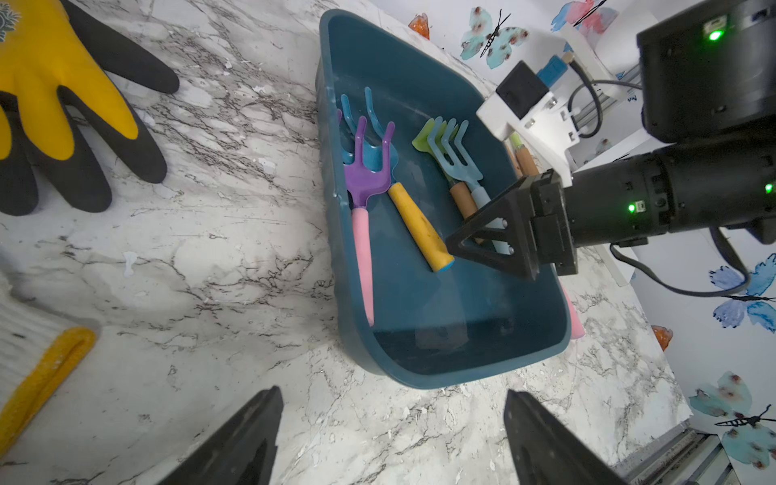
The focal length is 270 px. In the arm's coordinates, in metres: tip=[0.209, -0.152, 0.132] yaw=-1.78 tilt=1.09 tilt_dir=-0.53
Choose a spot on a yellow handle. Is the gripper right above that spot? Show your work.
Yellow handle: at (427, 238)
Where the gripper would land: (299, 408)
Gap right in the picture ≈ 0.099 m
Gap up in the picture ≈ 0.145 m
Picture right, in the arm's axes = (cos(yaw), sin(yaw)) = (cos(-1.78), sin(-1.78)) = (-0.208, -0.978)
Picture up, in the arm's axes = (-sin(yaw), cos(yaw)) = (0.978, -0.208)
Move = gap right × picture right + gap up × picture up = 0.099 × (-0.208, -0.978) + 0.145 × (0.978, -0.208) = (0.121, -0.127) m
New position = tip + move = (0.209, -0.152) + (0.121, -0.127) = (0.330, -0.279) m
Distance to move = √(0.121² + (-0.127)²) = 0.175 m
Lined up (within 0.02 m)? 0.175 ≥ 0.02, so no
